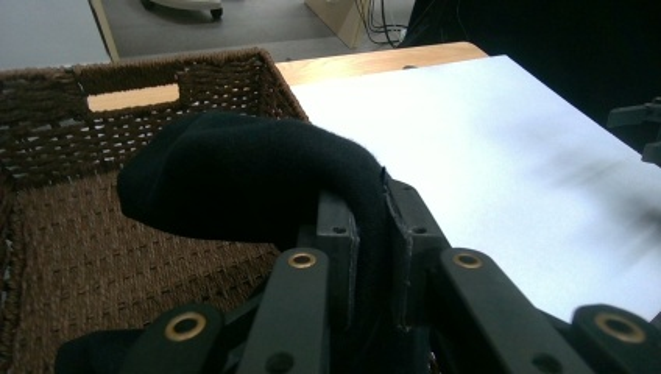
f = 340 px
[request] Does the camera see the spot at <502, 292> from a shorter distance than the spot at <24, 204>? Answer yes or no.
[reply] yes
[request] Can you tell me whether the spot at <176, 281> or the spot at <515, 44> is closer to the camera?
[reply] the spot at <176, 281>
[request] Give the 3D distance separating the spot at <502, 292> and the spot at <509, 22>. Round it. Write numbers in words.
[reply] fifty-nine inches
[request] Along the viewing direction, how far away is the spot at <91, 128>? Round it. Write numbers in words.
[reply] thirteen inches
